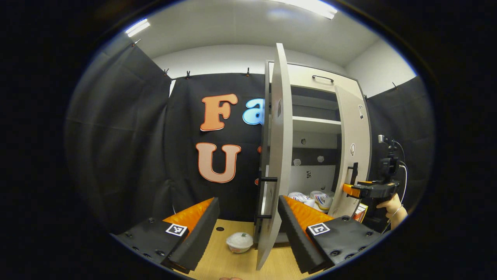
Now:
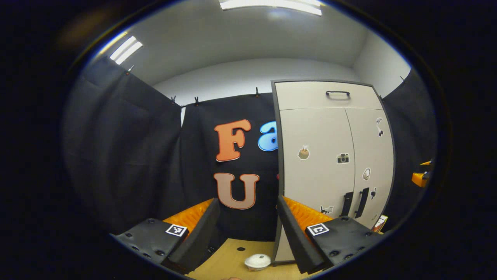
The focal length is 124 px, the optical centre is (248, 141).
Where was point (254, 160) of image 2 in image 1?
[237, 131]
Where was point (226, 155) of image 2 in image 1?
[211, 125]
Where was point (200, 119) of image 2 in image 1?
[189, 91]
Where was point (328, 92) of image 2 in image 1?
[314, 76]
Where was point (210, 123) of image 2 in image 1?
[198, 95]
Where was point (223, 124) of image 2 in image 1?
[211, 96]
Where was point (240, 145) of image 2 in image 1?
[225, 117]
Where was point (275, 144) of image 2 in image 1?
[258, 118]
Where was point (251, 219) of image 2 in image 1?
[230, 194]
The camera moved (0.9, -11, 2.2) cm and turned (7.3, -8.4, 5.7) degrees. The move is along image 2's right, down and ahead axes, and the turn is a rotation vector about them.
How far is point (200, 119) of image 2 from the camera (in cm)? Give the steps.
Same point in image 1: (189, 91)
Lens distortion: too large to triangulate
Depth by eye: about 96.2 cm
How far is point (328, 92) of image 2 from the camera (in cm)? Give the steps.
Same point in image 1: (314, 76)
Lens distortion: too large to triangulate
Depth by eye: about 42.9 cm
